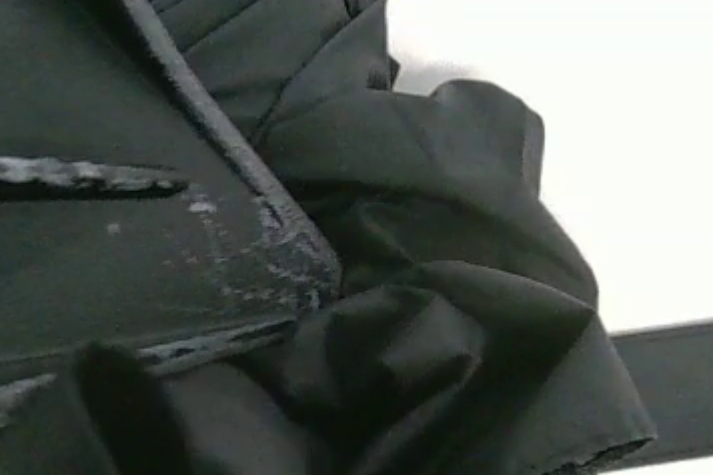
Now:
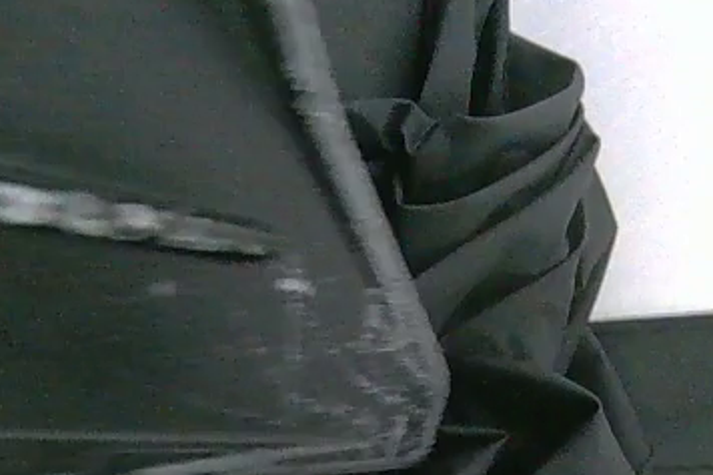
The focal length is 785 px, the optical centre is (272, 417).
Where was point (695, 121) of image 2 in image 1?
[520, 81]
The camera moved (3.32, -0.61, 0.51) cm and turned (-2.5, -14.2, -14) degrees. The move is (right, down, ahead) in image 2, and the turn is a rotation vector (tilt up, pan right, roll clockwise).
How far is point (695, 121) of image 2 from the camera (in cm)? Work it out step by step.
Match in image 1: (520, 81)
Lens distortion: too large to triangulate
Depth by eye: about 14.4 cm
